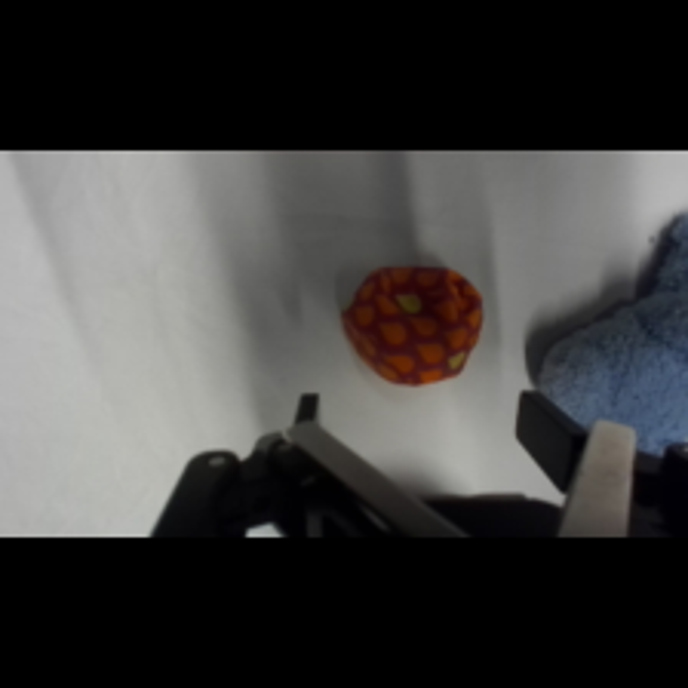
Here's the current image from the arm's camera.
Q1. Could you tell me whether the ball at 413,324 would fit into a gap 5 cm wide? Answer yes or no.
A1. no

